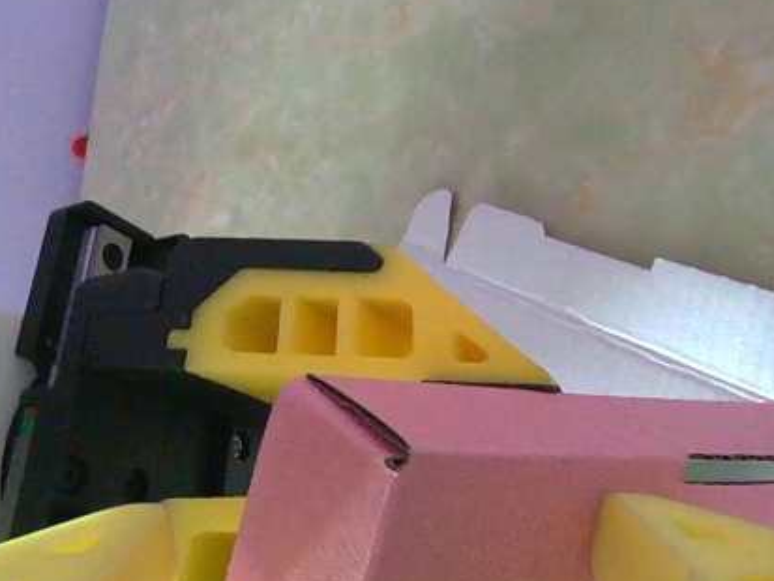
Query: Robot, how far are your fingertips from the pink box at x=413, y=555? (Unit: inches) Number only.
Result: 0.5
